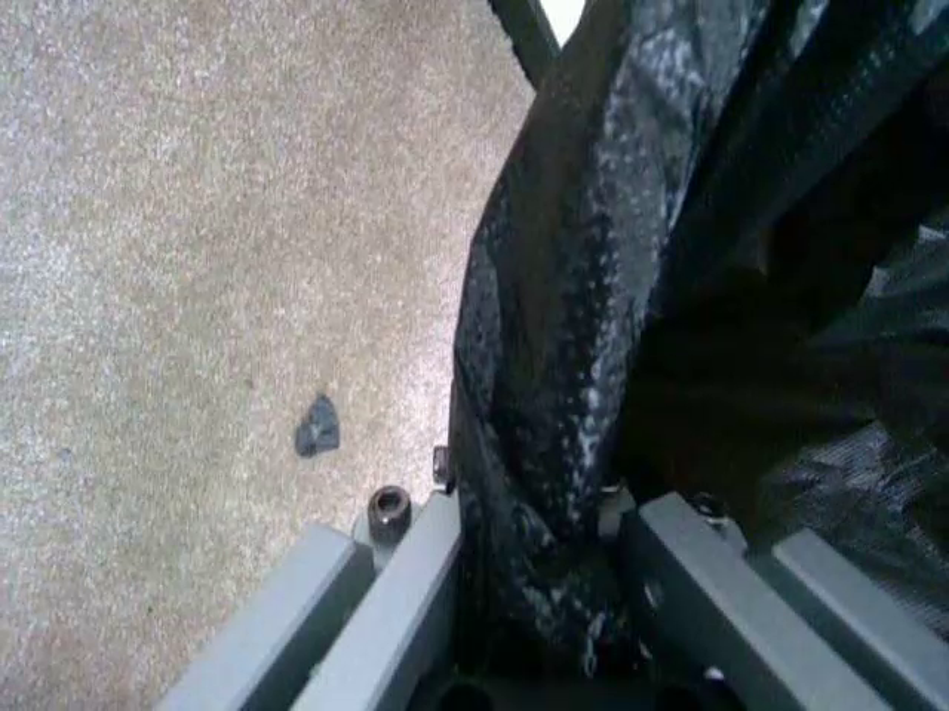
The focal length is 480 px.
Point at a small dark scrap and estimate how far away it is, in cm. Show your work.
Position in the image: (316, 424)
Edge pixels: (298, 425), (338, 425)
Size in the image = 338 - 298 = 40 px
True size: about 3.8 cm
Distance from the camera = focal length * true size / size in the image = 480 * 3.8 / 40 = 45.6 cm
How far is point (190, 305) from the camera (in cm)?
34.3
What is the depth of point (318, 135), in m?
0.38
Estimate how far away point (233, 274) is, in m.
0.36
